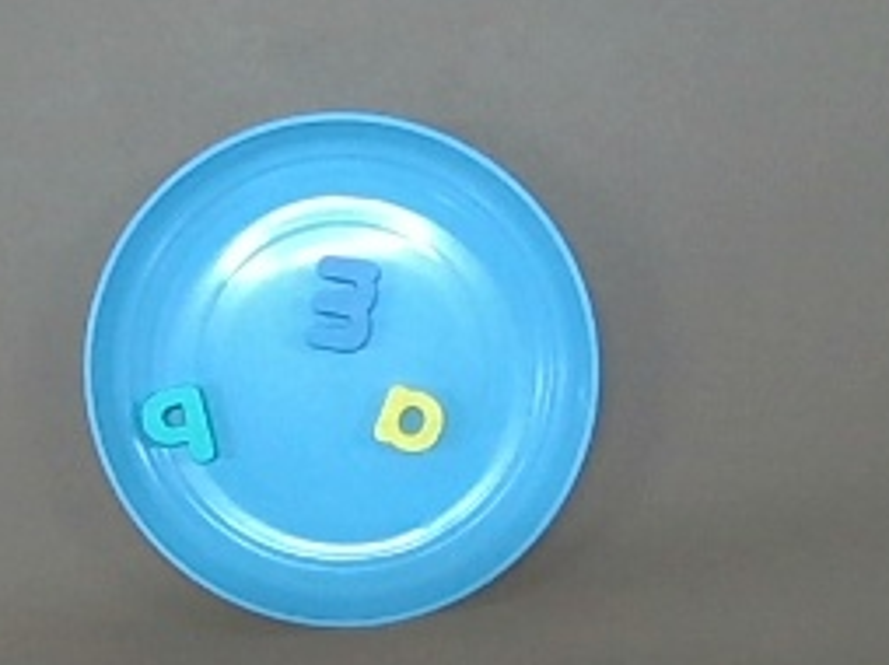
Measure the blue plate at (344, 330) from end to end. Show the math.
Actual size ~ 19.8 cm
Endpoints: (343, 113), (343, 624)
Size in pixels = 624 - 113 = 511 px
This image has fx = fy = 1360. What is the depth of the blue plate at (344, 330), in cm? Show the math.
Depth = focal length * actual size / size in pixels = 1360 * 19.8 / 511 = 52.7 cm
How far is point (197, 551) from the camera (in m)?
0.537
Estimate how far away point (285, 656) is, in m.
0.559
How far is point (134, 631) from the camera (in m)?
0.559
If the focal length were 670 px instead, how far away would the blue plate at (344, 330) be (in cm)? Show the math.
Depth = focal length * actual size / size in pixels = 670 * 19.8 / 511 = 26.0 cm
